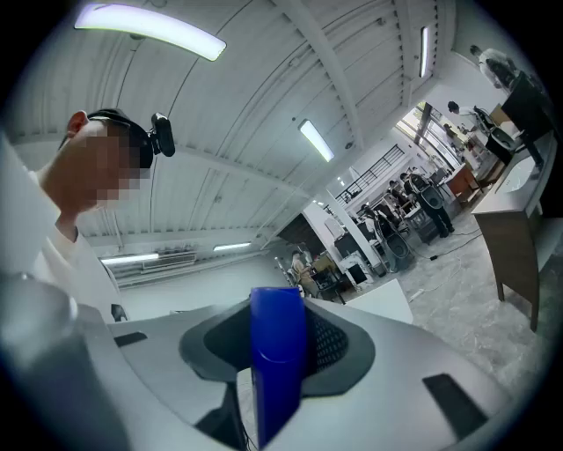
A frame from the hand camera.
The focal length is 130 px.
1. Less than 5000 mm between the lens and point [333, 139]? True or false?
True.
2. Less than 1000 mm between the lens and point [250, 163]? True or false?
False.
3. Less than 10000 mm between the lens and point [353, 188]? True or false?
True.
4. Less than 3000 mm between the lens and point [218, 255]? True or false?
False.
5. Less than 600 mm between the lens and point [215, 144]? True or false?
False.
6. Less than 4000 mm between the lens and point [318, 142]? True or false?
True.
